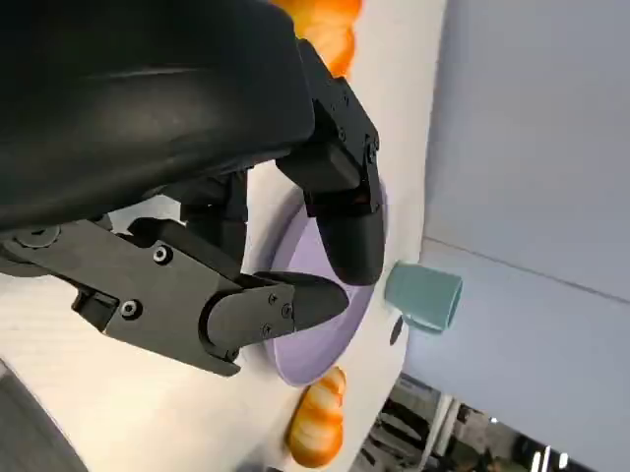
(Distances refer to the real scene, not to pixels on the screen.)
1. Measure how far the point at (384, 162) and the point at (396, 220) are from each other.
about 11.5cm
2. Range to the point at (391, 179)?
about 47.5cm
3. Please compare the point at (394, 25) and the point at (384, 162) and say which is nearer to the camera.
the point at (394, 25)
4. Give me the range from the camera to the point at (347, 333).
about 41.7cm
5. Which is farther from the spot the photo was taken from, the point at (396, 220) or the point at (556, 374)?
the point at (556, 374)
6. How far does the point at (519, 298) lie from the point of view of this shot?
about 62.2cm
